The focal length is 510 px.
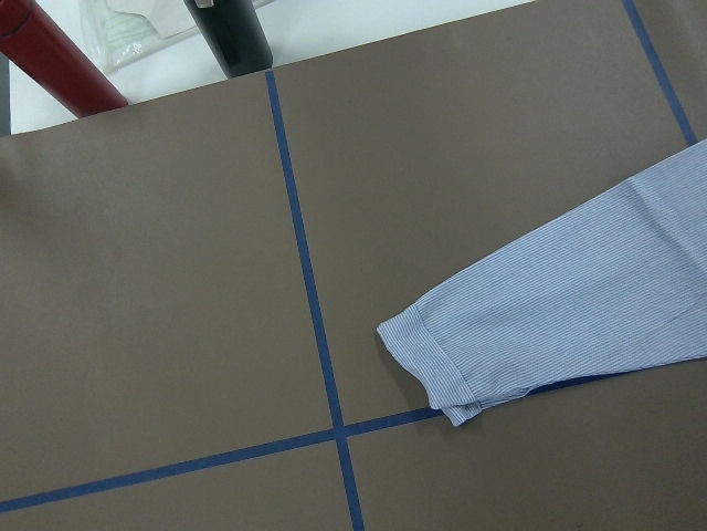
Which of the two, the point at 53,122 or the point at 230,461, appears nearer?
the point at 230,461

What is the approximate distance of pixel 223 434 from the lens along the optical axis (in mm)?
482

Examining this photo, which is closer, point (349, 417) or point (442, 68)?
point (349, 417)

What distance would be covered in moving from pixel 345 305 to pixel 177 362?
0.571 feet

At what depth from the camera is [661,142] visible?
51.2cm

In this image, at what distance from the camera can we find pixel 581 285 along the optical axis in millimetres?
481

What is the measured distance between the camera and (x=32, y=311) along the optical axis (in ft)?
1.756

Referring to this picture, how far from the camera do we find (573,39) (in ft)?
1.810

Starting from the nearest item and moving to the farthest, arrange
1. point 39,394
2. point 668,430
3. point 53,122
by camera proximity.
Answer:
1. point 668,430
2. point 39,394
3. point 53,122

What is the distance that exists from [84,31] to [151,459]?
63.0 centimetres

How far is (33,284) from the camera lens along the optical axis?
54.3cm

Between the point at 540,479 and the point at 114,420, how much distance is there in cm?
39.8

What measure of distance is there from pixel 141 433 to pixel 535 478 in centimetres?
36.3

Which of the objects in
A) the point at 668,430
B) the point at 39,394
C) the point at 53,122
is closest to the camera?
the point at 668,430

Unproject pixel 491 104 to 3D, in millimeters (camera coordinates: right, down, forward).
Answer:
(144, -173, 542)

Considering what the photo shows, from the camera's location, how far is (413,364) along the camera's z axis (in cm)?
46.7

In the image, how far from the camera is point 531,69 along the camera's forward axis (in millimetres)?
547

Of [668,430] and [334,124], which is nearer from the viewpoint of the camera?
[668,430]

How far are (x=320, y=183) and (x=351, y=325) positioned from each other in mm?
155

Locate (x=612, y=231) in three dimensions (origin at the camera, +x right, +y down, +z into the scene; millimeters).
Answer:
(248, -35, 493)

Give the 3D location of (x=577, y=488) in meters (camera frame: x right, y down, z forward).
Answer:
(0.191, 0.188, 0.440)

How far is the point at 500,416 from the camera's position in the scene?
1.518 ft

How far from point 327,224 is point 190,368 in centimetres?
19.7
